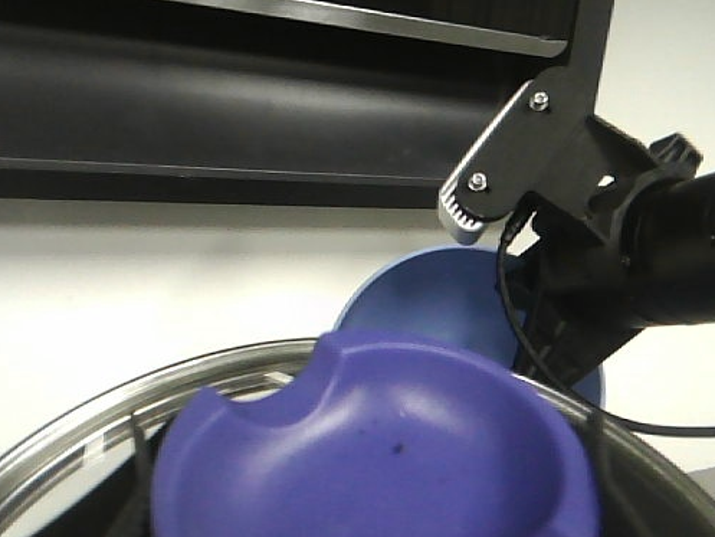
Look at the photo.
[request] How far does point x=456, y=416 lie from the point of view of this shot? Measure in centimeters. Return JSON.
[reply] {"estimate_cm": 10.1}
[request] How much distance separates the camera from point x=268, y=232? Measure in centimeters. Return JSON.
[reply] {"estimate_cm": 53.9}
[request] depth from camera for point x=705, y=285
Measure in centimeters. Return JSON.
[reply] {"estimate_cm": 23.9}
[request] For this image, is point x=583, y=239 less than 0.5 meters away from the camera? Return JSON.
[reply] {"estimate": true}
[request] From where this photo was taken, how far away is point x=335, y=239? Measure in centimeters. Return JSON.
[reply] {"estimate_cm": 56.4}
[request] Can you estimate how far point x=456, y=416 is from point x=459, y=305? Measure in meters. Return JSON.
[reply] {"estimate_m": 0.265}
